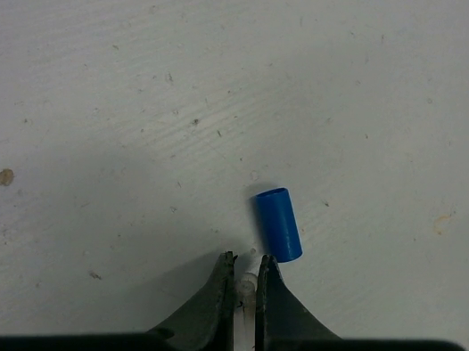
The blue cap — real length? [centimetres]
Answer: approximately 3.3 cm
